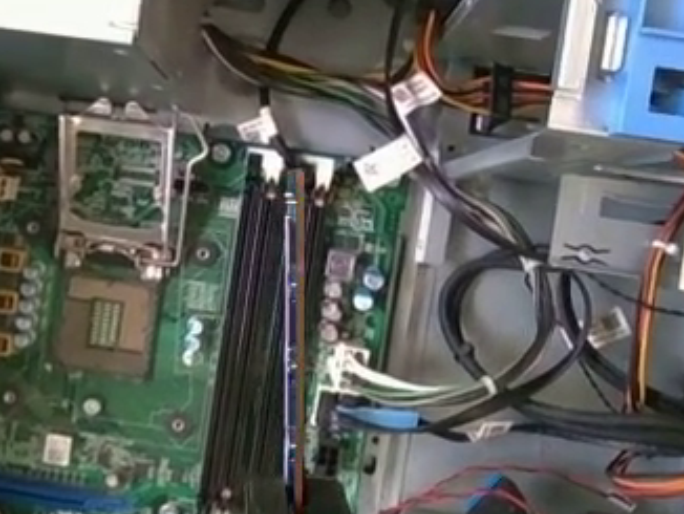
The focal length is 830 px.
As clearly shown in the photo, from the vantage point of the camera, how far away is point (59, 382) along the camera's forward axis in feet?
1.14

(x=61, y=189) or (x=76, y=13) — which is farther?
(x=61, y=189)

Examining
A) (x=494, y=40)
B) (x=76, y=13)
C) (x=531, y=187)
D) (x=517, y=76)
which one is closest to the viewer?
(x=76, y=13)

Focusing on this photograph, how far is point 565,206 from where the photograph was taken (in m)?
0.32

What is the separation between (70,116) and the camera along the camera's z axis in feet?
1.05

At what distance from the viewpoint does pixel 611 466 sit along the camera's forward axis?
363mm

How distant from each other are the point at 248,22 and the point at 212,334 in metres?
0.14

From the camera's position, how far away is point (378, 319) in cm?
35.6

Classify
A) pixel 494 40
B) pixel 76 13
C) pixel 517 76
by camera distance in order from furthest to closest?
1. pixel 517 76
2. pixel 494 40
3. pixel 76 13

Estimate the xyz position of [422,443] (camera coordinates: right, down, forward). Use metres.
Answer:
(0.035, 0.082, 0.373)

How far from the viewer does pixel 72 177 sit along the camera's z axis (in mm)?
330

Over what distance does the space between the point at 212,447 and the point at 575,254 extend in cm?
16.5

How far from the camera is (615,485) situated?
0.35m

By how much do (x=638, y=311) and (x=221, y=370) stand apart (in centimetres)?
16.3

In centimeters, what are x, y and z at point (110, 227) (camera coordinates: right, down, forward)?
(-9.8, -1.2, 34.0)

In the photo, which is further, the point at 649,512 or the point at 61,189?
the point at 649,512

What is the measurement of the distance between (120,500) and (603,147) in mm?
246

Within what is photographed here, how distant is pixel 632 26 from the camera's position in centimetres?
20.5

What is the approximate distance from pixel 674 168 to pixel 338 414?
0.16 meters

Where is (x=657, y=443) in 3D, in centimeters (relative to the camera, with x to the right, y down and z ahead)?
(10.9, 6.5, 30.5)

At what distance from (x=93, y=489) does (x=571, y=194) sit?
231 millimetres

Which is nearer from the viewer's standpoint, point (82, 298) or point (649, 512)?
point (82, 298)

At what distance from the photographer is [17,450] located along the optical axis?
34.8cm
